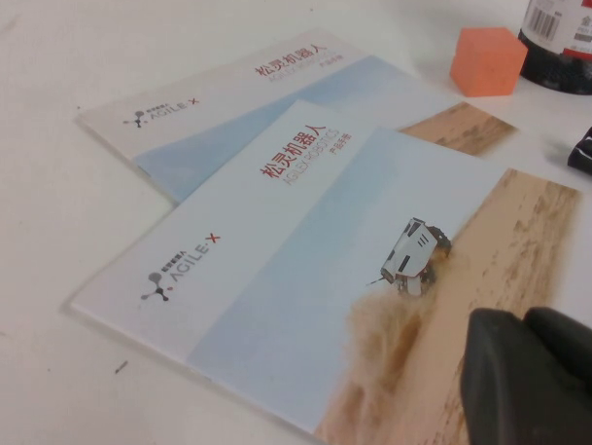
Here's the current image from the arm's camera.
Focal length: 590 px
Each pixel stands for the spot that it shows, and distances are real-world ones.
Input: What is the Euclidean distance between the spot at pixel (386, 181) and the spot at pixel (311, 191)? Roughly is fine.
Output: ~0.04 metres
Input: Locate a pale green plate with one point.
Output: pale green plate not visible
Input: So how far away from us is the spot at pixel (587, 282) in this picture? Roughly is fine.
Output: ~0.28 metres
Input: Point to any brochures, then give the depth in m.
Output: (306, 239), 0.30 metres
